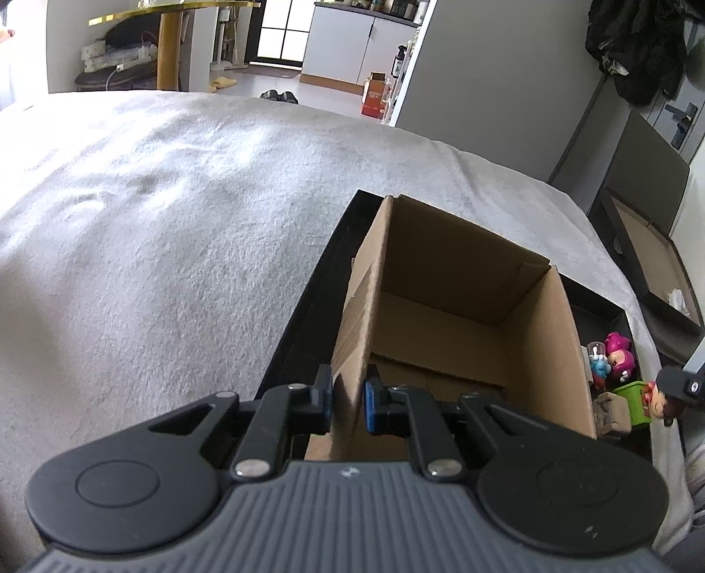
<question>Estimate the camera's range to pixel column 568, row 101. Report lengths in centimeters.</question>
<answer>110.6</answer>
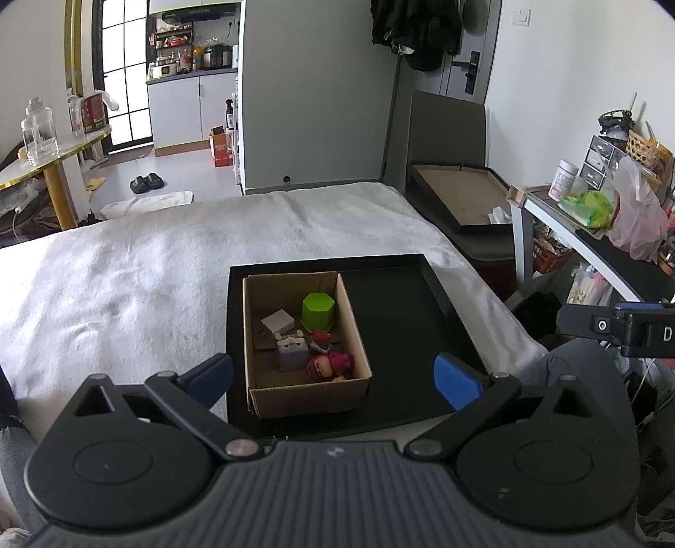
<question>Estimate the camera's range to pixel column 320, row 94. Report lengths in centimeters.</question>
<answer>149.8</answer>
